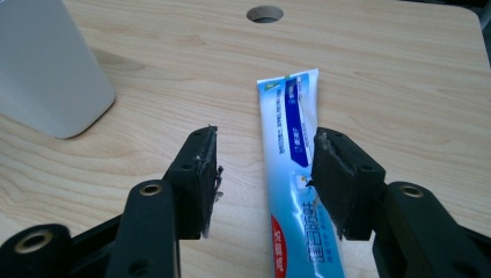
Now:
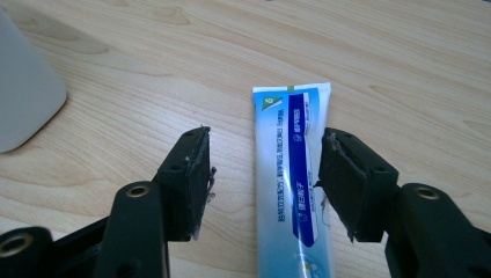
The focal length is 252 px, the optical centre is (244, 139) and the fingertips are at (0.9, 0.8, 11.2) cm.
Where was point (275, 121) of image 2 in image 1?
[274, 99]
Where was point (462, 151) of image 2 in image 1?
[438, 111]
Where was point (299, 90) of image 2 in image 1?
[293, 77]
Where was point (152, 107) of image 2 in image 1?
[178, 100]
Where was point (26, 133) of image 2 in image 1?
[86, 122]
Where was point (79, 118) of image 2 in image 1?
[123, 112]
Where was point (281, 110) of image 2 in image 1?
[279, 90]
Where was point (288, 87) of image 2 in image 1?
[285, 76]
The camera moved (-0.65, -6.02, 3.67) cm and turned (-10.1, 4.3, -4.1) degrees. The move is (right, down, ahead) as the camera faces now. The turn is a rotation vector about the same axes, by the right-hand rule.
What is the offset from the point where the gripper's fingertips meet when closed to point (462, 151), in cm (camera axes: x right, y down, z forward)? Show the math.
Same point in image 1: (438, 111)
Lens distortion: small
Corrected for the turn = (438, 111) rotated by (10.1, -4.3, 4.1) degrees = (418, 81)
Disparity in y = 81 - 151 = -70 px
Pixels from centre = 81 - 139 = -58 px
Depth = (focal length * move down - pixels from centre * move ahead) / disparity = (252 * (-6.02) - (-58) * 3.67) / (-70) = (-1517.04 - (-212.86)) / (-70) = -1304.18 / (-70) = 18.6 cm
Right of the camera ~ 16.3 cm
Down from the camera ~ 0.9 cm
Offset = (right, down, depth) - fingertips = (16.3, 0.9, 18.6) - (0.9, 0.8, 11.2) = (15.4, 0.1, 7.4) cm
Between the fingers? no
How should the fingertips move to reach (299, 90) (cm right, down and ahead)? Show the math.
Same point in image 1: (293, 77)
Lens distortion: small
Corrected for the turn = (293, 77) rotated by (10.1, -4.3, 4.1) degrees = (282, 32)
Disparity in y = 32 - 90 = -58 px
Pixels from centre = 32 - 139 = -107 px
Depth = (focal length * move down - pixels from centre * move ahead) / disparity = (252 * (-6.02) - (-107) * 3.67) / (-58) = (-1517.04 - (-392.69)) / (-58) = -1124.35 / (-58) = 19.4 cm
Right of the camera = (x - centre x) * depth / focal length = (299 - 244) * 19.4 / 252 = 4.2 cm
Down from the camera = (y - centre y) * depth / focal length = (90 - 139) * 19.4 / 252 = -3.8 cm
Offset = (right, down, depth) - fingertips = (4.2, -3.8, 19.4) - (0.9, 0.8, 11.2) = (3.3, -4.6, 8.2) cm
Between the fingers? no
